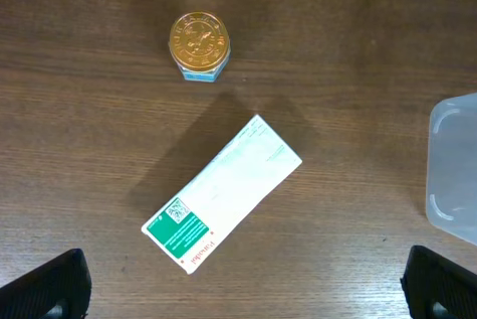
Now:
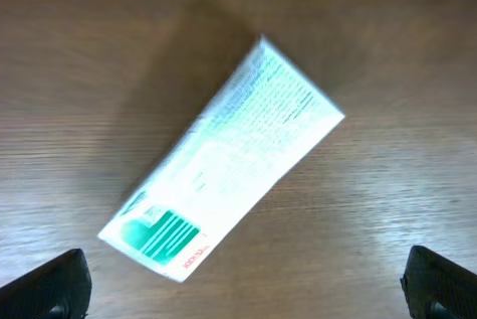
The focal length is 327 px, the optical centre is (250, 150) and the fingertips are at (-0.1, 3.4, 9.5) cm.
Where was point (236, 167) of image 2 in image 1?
[236, 186]
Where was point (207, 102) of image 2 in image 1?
[222, 147]
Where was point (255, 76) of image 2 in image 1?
[252, 133]
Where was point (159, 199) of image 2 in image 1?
[186, 203]
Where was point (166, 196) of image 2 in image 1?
[191, 202]
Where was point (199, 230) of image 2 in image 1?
[209, 229]
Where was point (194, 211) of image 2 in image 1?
[207, 214]
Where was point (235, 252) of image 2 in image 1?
[227, 265]
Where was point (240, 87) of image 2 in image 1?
[243, 137]
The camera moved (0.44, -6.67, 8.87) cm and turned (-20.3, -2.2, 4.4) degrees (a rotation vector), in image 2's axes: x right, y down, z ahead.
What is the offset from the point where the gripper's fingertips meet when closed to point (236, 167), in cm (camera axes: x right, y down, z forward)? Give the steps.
In image 1: (236, 186)
Lens distortion: small
With the camera's turn undone = (236, 186) rotated by (20.3, 2.2, -4.4) degrees = (247, 69)
Parallax in y = 69 - 167 = -98 px
Pixels from centre = 69 - 150 = -81 px
Depth = (focal length * move down - pixels from centre * move ahead) / parallax = (327 * (-6.67) - (-81) * 8.87) / (-98) = (-2181.09 - (-718.47)) / (-98) = -1462.62 / (-98) = 14.9 cm
Right of the camera = (x - centre x) * depth / focal length = (236 - 250) * 14.9 / 327 = -0.6 cm
Down from the camera = (y - centre y) * depth / focal length = (167 - 150) * 14.9 / 327 = 0.8 cm
Offset = (right, down, depth) - fingertips = (-0.6, 0.8, 14.9) - (-0.1, 3.4, 9.5) = (-0.5, -2.6, 5.4) cm
Would closing now pinch that exact spot? no
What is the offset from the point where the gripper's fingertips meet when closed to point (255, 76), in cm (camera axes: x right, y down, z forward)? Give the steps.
In image 1: (252, 133)
Lens distortion: small
With the camera's turn undone = (252, 133) rotated by (20.3, 2.2, -4.4) degrees = (259, 9)
Parallax in y = 9 - 76 = -67 px
Pixels from centre = 9 - 150 = -141 px
Depth = (focal length * move down - pixels from centre * move ahead) / parallax = (327 * (-6.67) - (-141) * 8.87) / (-67) = (-2181.09 - (-1250.67)) / (-67) = -930.42 / (-67) = 13.9 cm
Right of the camera = (x - centre x) * depth / focal length = (255 - 250) * 13.9 / 327 = 0.2 cm
Down from the camera = (y - centre y) * depth / focal length = (76 - 150) * 13.9 / 327 = -3.1 cm
Offset = (right, down, depth) - fingertips = (0.2, -3.1, 13.9) - (-0.1, 3.4, 9.5) = (0.3, -6.5, 4.4) cm
Would closing now pinch that exact spot? no
